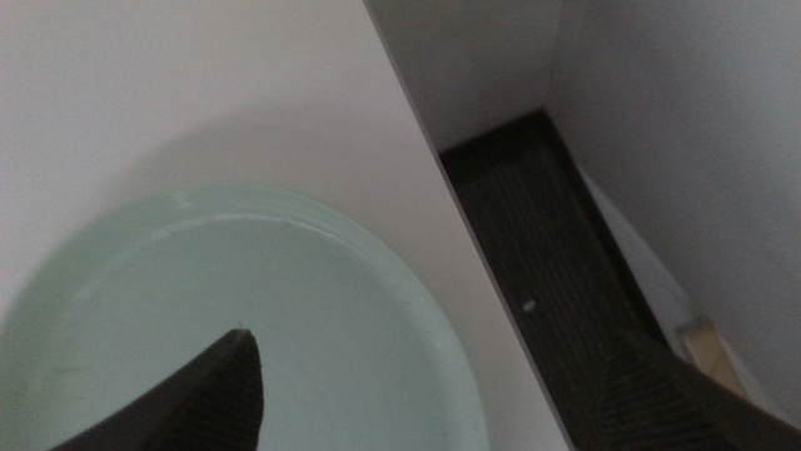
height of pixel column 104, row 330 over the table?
Relative to the table, the height of pixel column 104, row 330 is 0 mm.
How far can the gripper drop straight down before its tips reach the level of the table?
The fingertips are 83 mm off the table.
